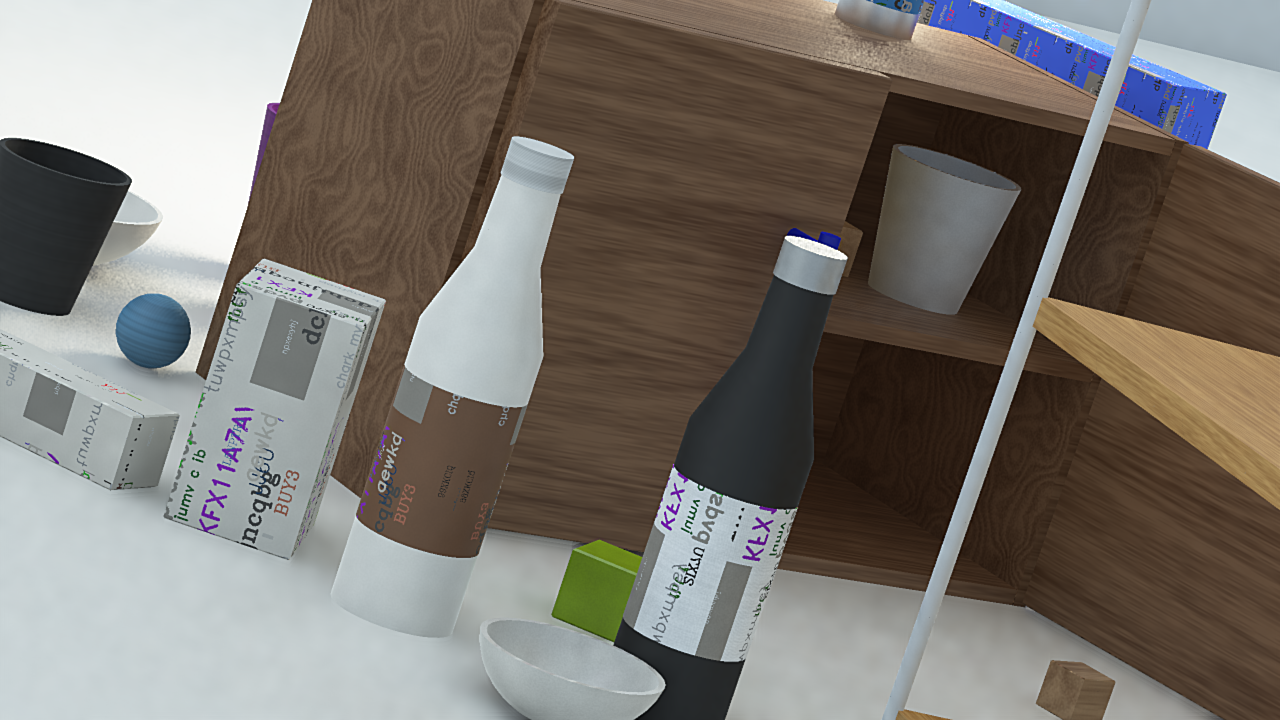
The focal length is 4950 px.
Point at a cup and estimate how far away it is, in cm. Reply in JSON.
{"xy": [936, 227], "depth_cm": 269.8}
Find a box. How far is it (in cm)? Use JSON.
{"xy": [274, 408], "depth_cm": 232.8}
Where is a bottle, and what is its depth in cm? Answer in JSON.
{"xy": [732, 498], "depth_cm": 223.5}
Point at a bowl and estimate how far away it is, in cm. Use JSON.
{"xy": [565, 672], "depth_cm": 225.8}
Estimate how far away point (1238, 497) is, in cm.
263.7
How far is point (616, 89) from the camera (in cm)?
246.6
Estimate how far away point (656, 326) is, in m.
2.529
